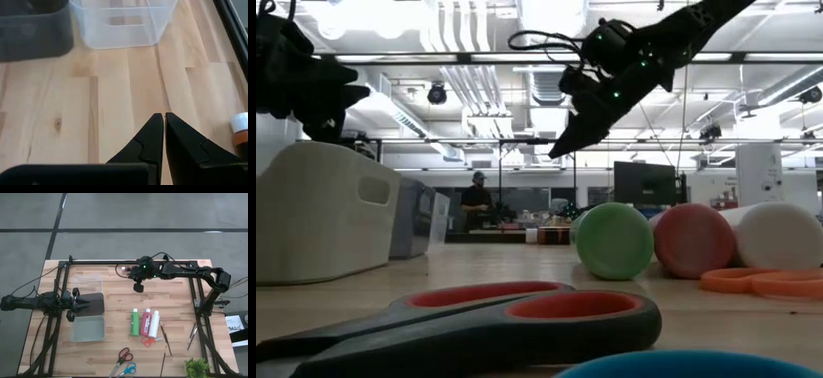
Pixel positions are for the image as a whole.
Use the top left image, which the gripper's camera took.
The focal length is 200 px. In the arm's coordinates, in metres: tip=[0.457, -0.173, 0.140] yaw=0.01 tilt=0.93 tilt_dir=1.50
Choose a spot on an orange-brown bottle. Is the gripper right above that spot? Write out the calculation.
Orange-brown bottle: at (247, 138)
Where the gripper would land: (144, 172)
Gap right in the image ≈ 0.119 m
Gap up in the image ≈ 0.035 m
Image right, in the arm's axes = (cos(yaw), sin(yaw)) = (cos(0.01), sin(0.01)) = (1.000, 0.010)
Image up, in the arm's axes = (-sin(yaw), cos(yaw)) = (-0.010, 1.000)
Move = gap right × image right + gap up × image up = 0.119 × (1.000, 0.010) + 0.035 × (-0.010, 1.000) = (0.119, 0.036) m
Goal = tip + move = (0.457, -0.173) + (0.119, 0.036) = (0.576, -0.137) m
Length of the move = √(0.119² + 0.036²) = 0.124 m
Lined up (within 0.02 m)? 0.124 ≥ 0.02, so no
